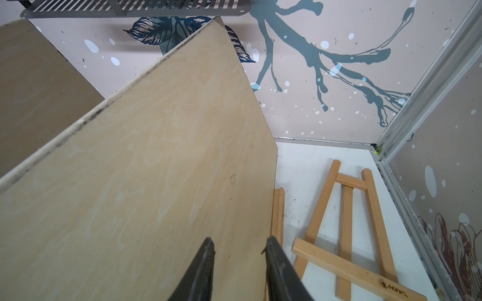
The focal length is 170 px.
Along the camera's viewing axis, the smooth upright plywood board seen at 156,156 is 13 cm out.
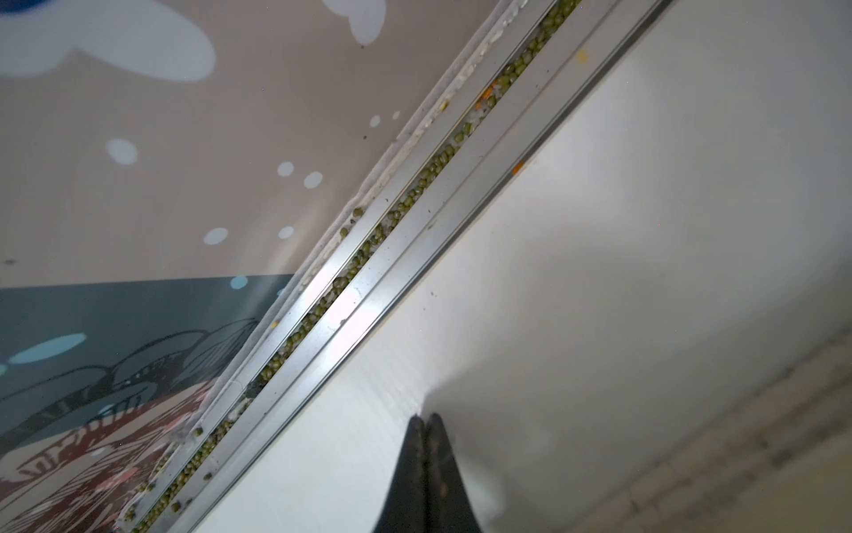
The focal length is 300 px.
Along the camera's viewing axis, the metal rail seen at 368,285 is 16 cm out.
